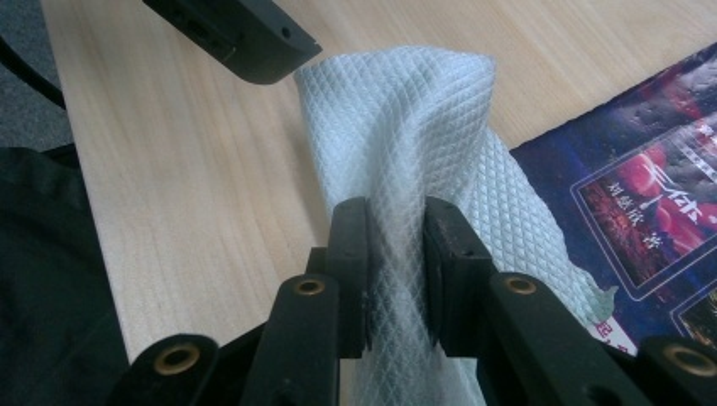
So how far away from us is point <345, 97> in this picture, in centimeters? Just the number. 10.0
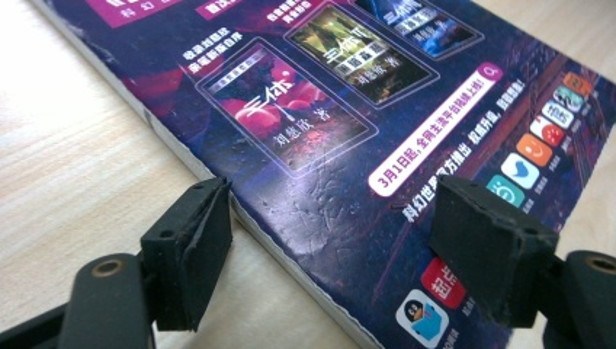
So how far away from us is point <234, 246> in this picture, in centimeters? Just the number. 9.9
